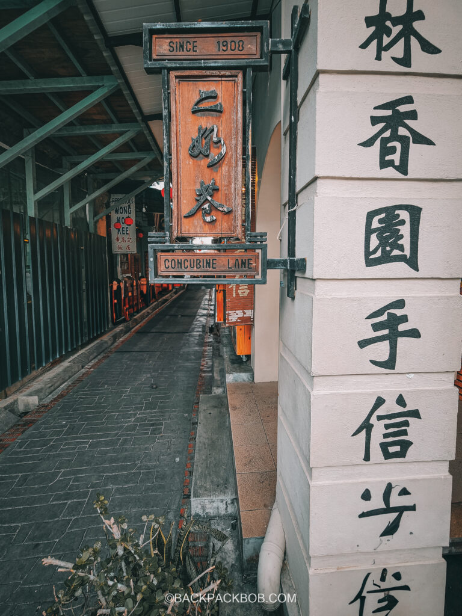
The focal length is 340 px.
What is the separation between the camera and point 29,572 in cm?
319

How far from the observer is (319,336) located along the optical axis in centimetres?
216

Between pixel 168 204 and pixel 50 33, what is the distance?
552 centimetres

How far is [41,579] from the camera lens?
313 centimetres

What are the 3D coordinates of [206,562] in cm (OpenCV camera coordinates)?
(-19, 189, 252)

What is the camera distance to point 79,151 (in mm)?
10531

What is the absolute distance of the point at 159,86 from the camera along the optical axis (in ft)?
21.4

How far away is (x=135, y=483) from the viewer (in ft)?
14.4

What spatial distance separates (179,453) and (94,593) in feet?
7.07

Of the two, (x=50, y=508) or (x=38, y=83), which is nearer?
(x=50, y=508)

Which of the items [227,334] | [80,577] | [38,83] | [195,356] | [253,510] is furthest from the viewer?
[227,334]

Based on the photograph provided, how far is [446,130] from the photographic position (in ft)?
6.98

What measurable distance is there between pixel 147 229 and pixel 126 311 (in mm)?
6359

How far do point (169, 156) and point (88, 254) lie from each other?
937cm

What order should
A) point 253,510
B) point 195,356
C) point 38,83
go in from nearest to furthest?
point 253,510, point 38,83, point 195,356

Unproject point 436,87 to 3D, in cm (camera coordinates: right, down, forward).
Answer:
(127, -137, 211)

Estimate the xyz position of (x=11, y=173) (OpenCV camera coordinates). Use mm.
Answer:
(-4867, -2976, 7527)

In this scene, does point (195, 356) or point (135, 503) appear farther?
point (195, 356)

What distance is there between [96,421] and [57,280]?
4.46 metres

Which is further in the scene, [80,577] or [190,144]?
[190,144]

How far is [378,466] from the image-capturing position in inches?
91.2

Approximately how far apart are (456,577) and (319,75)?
12.7ft

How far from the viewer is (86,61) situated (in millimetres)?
6484
